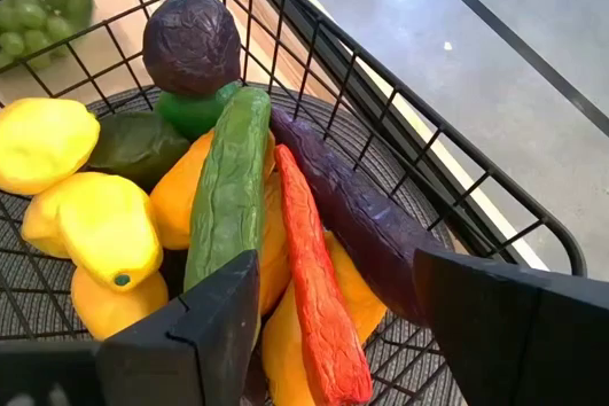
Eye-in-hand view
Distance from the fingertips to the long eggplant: 9 cm.
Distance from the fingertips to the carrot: 7 cm.
